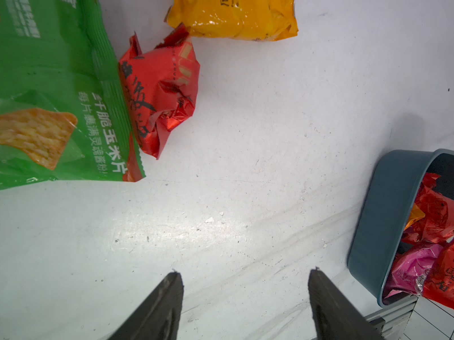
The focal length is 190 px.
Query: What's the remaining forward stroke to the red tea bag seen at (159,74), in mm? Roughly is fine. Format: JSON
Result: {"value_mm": 60}
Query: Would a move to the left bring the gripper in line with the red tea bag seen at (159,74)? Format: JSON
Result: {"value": true}
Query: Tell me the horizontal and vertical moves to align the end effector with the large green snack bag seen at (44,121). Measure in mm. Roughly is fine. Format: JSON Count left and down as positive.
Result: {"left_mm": 97, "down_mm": -65}
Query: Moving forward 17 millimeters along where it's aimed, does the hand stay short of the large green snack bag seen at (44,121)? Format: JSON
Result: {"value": true}
